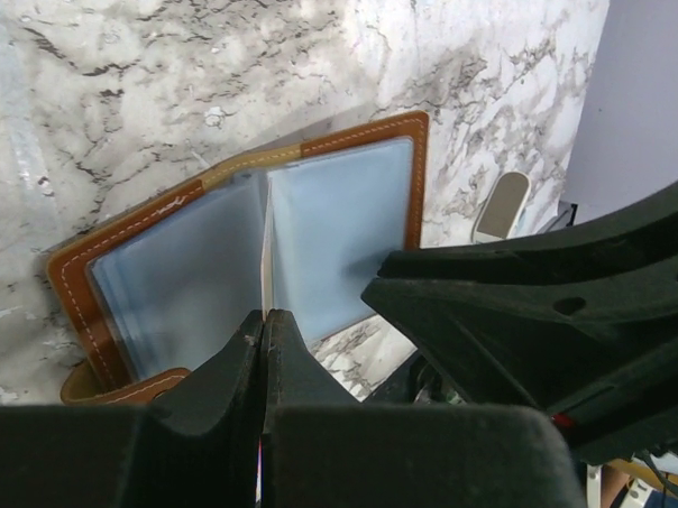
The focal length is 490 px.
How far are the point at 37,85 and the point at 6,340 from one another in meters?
0.071

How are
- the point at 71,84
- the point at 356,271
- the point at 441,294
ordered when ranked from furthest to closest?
the point at 356,271 → the point at 441,294 → the point at 71,84

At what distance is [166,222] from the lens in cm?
15.5

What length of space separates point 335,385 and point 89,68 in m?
0.106

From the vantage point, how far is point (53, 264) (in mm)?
129

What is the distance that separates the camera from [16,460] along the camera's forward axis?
2.9cm

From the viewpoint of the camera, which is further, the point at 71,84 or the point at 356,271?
the point at 356,271

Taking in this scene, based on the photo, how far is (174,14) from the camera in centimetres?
14.1

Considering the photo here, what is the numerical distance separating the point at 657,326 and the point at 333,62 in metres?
0.150

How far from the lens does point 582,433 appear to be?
184 millimetres

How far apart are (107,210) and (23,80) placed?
0.042 metres

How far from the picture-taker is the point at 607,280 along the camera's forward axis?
16.4 centimetres

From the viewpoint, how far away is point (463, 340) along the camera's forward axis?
0.198 m

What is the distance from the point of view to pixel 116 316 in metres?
0.149

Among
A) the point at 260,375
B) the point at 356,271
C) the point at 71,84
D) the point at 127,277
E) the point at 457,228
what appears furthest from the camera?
the point at 457,228

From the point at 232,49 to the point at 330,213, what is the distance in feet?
0.237

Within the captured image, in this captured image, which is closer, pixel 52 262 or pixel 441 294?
pixel 52 262

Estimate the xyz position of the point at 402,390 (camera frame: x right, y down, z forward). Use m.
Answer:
(0.050, 0.111, 0.399)

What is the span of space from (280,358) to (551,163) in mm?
517

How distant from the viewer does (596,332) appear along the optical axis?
16.3cm

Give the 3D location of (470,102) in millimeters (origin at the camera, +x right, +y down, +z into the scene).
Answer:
(86, -100, 330)

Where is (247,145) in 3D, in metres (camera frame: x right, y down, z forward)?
(-0.035, -0.041, 0.180)

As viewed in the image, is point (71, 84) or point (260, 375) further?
point (71, 84)
